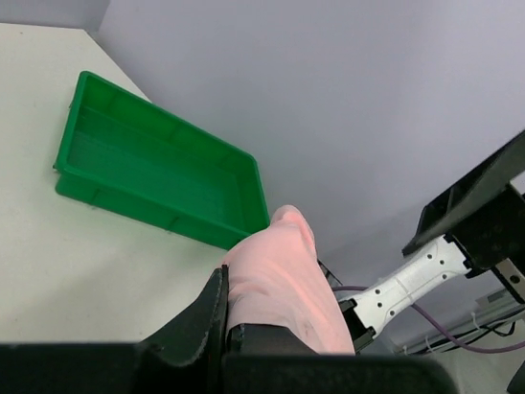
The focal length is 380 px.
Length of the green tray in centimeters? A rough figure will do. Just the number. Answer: 37
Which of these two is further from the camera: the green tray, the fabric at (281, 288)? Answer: green tray
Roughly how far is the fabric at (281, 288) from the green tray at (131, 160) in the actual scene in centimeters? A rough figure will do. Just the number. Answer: 58
